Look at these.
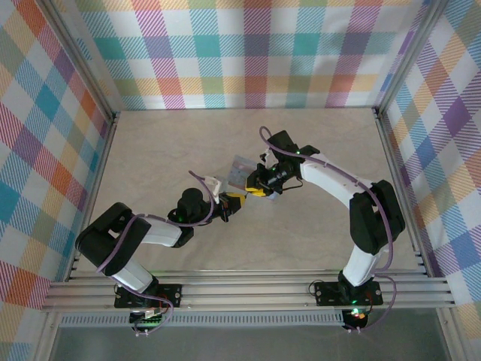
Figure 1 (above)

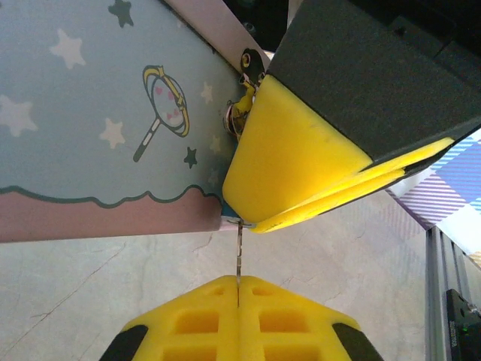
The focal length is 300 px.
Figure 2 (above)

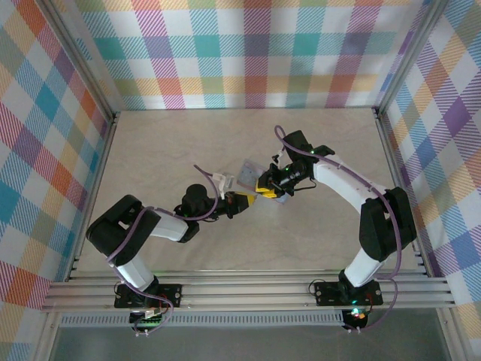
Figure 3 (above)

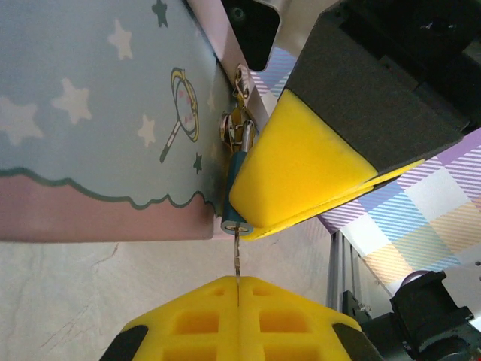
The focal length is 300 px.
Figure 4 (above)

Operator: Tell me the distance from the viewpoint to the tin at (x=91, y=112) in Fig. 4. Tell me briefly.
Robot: About 1.9 inches from the camera.
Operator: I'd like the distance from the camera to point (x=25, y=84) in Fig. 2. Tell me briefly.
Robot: Somewhere near 2.0 inches.
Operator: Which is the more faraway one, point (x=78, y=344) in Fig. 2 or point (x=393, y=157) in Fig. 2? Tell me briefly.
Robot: It's point (x=78, y=344) in Fig. 2.
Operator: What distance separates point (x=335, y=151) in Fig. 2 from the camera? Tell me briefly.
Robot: 2.8 inches from the camera.
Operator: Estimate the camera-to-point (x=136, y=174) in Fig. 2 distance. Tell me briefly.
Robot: Roughly 2.8 inches from the viewpoint.
